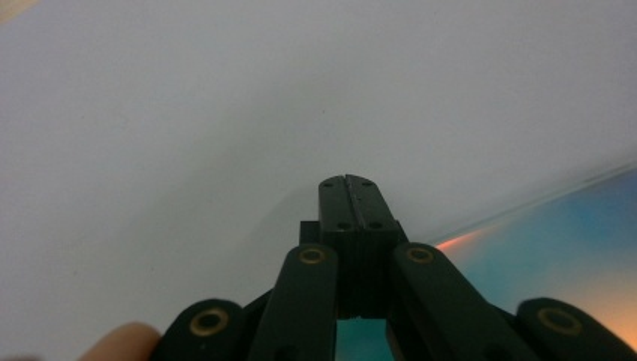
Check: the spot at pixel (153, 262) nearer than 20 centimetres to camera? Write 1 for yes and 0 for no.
1
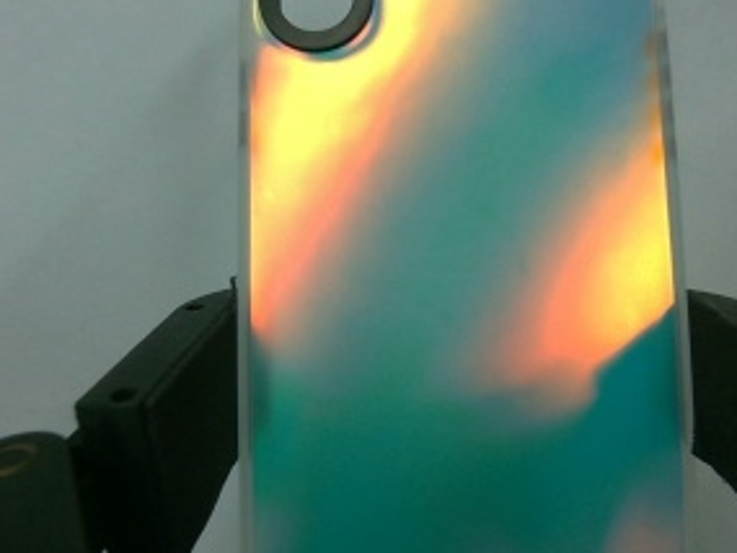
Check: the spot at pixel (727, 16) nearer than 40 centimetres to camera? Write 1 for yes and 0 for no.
1
